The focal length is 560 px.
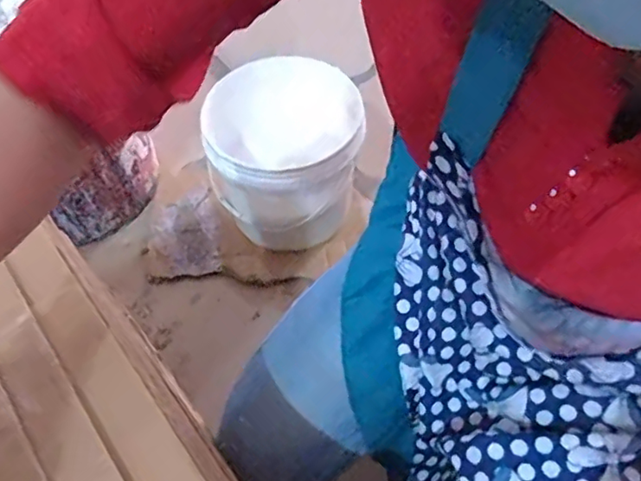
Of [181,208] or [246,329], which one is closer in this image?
[246,329]

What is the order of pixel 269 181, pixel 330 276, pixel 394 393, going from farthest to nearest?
pixel 269 181 > pixel 330 276 > pixel 394 393

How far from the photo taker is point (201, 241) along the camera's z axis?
2.749 feet

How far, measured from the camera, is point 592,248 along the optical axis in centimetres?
27.3

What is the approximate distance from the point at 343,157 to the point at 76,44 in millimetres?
447

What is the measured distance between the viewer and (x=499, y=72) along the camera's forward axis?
248 millimetres

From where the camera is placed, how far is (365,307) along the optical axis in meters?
0.506

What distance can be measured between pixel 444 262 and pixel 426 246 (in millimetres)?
21

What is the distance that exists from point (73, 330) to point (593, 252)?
0.339 meters

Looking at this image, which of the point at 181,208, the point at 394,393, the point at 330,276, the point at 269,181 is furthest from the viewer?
the point at 181,208

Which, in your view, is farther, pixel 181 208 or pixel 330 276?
pixel 181 208

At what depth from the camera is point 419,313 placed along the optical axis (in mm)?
498

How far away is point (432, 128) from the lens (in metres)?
0.301

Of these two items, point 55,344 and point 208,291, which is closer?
point 55,344

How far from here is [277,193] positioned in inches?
27.77

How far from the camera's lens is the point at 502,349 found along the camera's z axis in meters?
0.455

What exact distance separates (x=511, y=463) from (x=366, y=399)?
127 millimetres

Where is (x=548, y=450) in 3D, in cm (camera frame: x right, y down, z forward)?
(16.4, 15.1, 41.2)

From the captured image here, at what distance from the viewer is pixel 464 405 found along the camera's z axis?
0.503 metres

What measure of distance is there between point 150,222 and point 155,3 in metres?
0.610

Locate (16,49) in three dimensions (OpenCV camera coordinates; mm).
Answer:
(-160, -101, 286)

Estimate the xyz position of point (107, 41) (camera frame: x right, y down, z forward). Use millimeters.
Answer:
(-114, -107, 294)

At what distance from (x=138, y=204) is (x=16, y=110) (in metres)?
0.584
